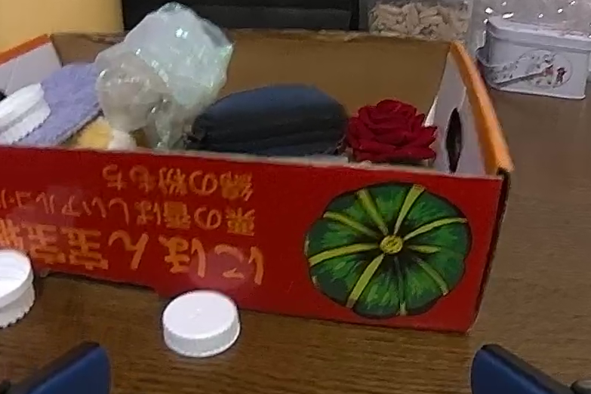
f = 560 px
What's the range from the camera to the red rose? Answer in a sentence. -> Relative to the camera, the red rose sits at a depth of 325 mm.
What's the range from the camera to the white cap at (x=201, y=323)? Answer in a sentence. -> Relative to the camera, the white cap at (x=201, y=323) sits at a depth of 204 mm.
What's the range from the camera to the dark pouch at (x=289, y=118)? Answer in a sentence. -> Relative to the camera, the dark pouch at (x=289, y=118) sits at a depth of 234 mm.
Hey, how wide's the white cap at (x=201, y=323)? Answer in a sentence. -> The span of the white cap at (x=201, y=323) from edge to edge is 29 mm.
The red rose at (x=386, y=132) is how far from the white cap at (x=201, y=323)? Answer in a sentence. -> The direct distance between the white cap at (x=201, y=323) and the red rose at (x=386, y=132) works out to 174 mm.
